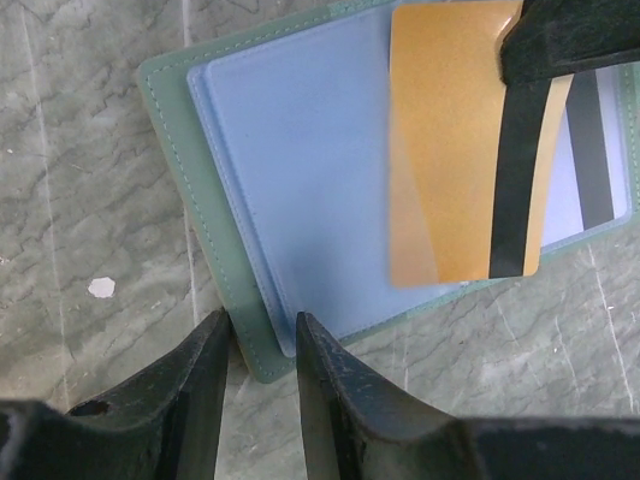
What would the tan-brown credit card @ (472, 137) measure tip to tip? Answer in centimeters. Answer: around 8.4 centimeters
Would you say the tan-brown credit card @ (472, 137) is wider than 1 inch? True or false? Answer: true
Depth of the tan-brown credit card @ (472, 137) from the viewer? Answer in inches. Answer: Somewhere near 5.6 inches.
